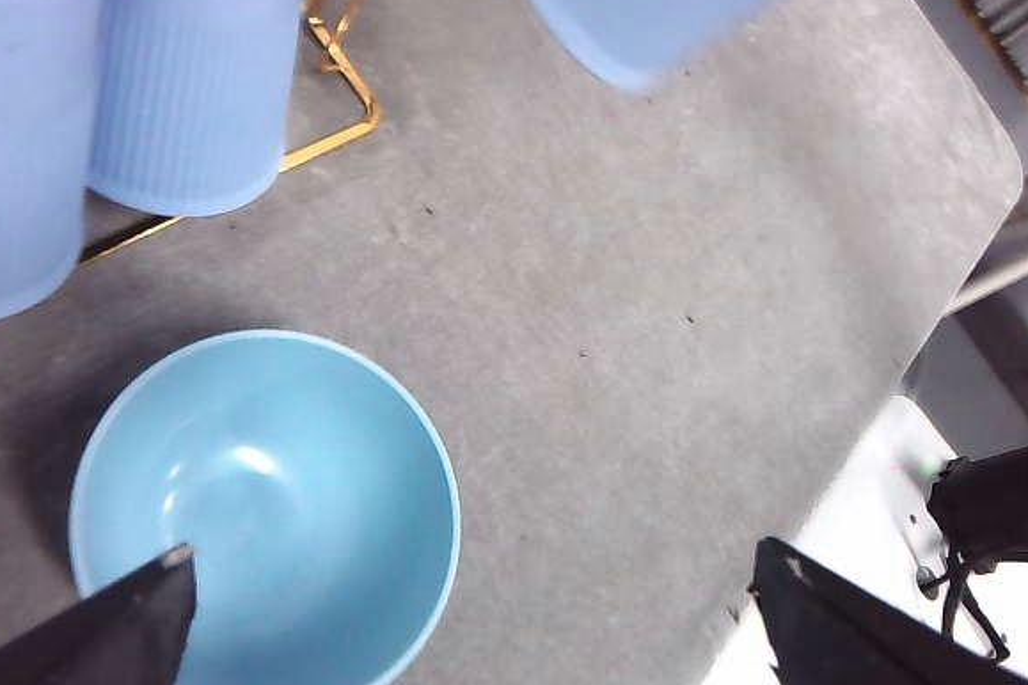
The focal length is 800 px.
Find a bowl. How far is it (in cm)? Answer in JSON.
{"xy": [272, 451], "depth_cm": 29.6}
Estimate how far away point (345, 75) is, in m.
0.392
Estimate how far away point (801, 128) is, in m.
0.585
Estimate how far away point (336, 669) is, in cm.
25.4
